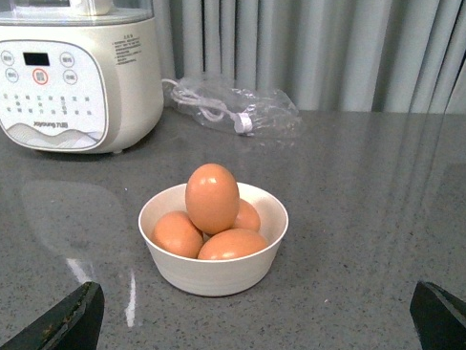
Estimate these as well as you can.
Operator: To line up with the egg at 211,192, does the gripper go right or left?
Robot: Left
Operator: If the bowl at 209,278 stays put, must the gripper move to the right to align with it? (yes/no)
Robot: No
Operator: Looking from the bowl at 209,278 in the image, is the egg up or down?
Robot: Up
